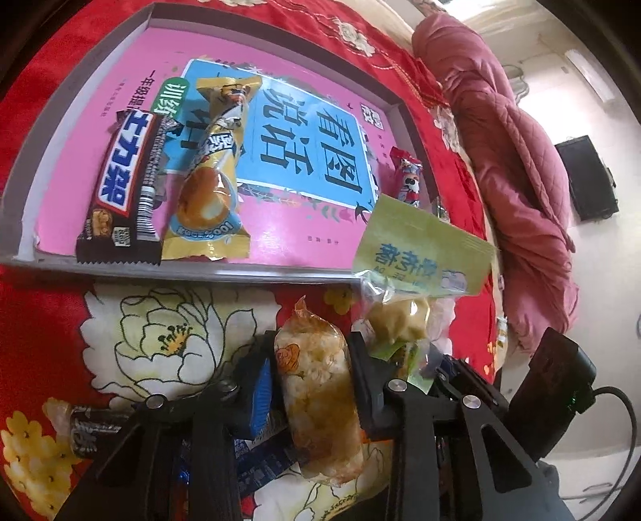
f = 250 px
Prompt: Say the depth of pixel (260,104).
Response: 0.144 meters

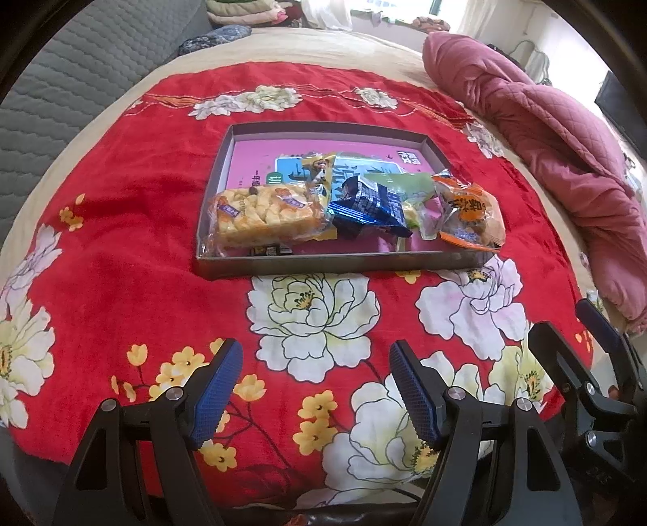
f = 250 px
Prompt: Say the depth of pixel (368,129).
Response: 0.315 meters

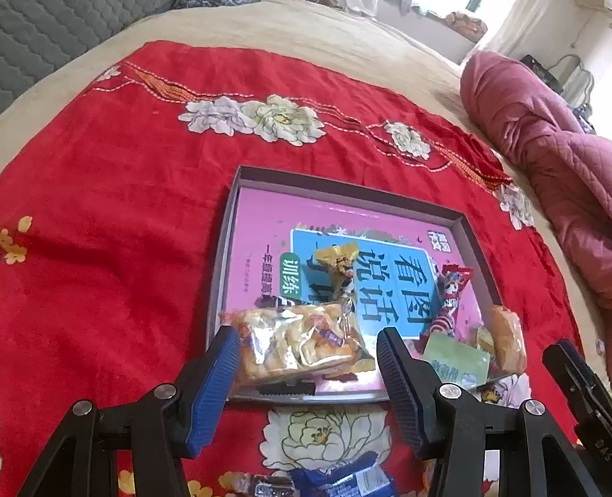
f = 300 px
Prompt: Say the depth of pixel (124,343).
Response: 0.189 meters

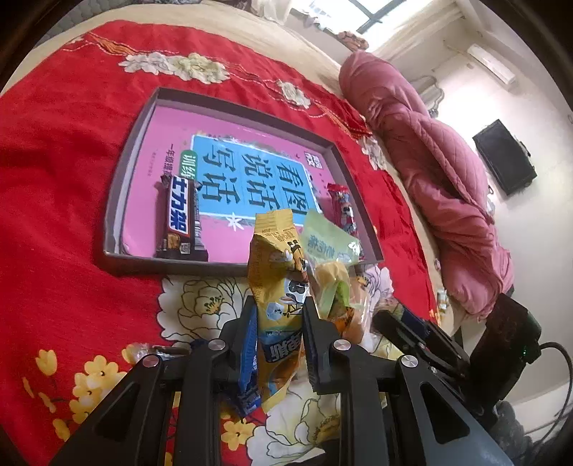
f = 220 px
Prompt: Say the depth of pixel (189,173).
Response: 0.201 meters

